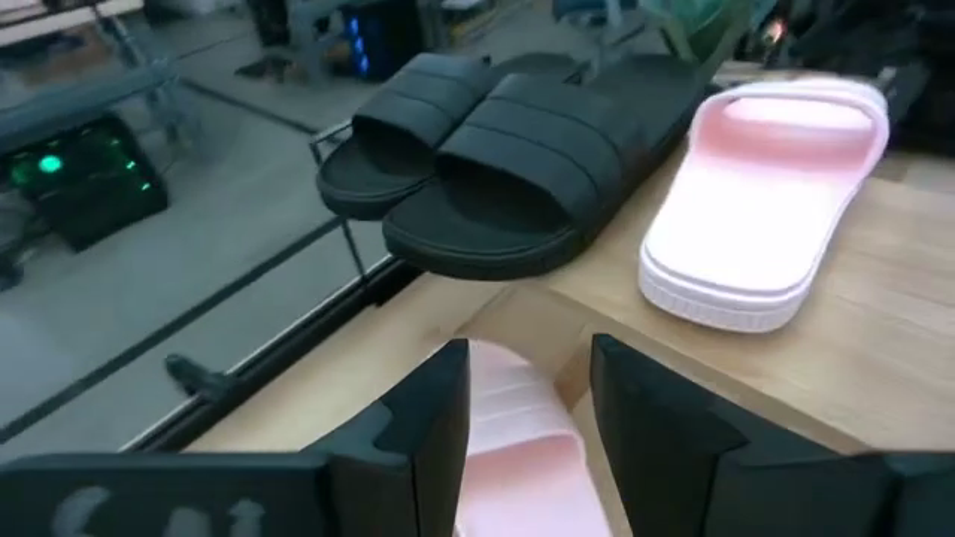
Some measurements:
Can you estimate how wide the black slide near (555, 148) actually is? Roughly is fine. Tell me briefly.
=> Probably around 4 inches.
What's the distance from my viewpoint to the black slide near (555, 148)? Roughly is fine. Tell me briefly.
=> About 11 inches from the camera.
